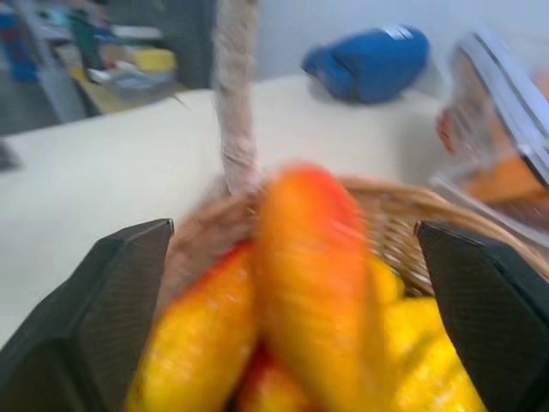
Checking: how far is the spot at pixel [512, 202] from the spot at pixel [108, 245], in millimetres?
324 millimetres
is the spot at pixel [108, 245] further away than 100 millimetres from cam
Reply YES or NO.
NO
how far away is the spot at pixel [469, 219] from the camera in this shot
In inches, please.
7.6 inches
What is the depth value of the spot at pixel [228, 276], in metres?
0.166 metres
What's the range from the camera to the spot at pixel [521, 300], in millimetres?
62 millimetres
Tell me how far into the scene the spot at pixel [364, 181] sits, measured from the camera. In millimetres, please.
218 millimetres
